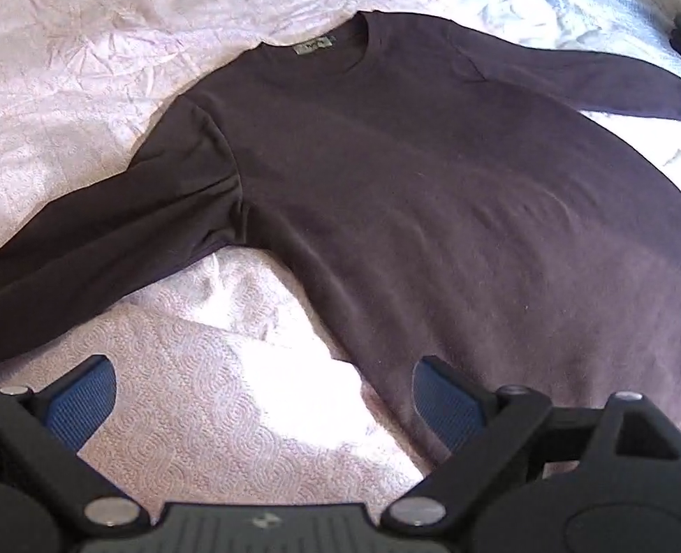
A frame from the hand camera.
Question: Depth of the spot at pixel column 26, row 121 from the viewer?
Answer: 51.3 centimeters

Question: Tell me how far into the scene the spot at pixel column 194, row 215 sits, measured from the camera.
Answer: 45.1 centimeters

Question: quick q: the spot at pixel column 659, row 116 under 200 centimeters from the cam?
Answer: yes

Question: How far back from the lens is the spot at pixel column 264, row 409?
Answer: 35.7 centimeters

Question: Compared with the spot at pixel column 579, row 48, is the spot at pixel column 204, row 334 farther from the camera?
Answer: no

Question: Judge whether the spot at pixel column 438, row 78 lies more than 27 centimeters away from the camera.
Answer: yes

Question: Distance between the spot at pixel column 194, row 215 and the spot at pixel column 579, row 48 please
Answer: 72.7 centimeters

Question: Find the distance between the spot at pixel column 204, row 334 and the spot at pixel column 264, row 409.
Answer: 7.7 centimeters

